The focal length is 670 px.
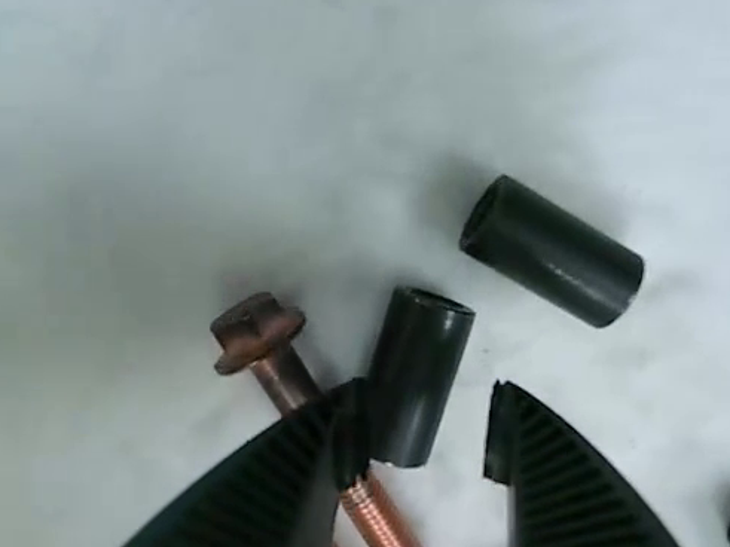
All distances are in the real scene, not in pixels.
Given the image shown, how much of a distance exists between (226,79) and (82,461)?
3.35 inches

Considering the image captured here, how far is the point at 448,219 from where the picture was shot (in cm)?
13.9

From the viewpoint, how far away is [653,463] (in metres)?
0.145

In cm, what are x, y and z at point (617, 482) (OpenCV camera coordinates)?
(3.8, 3.1, 9.8)

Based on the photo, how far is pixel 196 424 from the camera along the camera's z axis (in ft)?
0.475

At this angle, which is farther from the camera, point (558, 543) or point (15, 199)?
point (15, 199)

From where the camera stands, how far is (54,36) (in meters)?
0.134

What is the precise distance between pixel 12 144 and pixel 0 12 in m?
0.025

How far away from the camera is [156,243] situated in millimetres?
140

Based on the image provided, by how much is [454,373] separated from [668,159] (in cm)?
6.3

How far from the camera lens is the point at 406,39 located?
134 mm

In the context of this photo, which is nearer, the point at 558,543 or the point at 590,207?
the point at 558,543

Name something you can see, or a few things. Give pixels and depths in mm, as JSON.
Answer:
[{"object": "black sleeve", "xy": [420, 348], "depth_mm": 129}]

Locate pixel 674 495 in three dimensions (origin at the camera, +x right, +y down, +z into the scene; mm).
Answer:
(70, 50, 146)

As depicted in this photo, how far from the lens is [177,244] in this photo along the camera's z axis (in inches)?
5.50

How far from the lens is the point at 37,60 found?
5.30 inches

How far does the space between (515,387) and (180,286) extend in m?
0.071
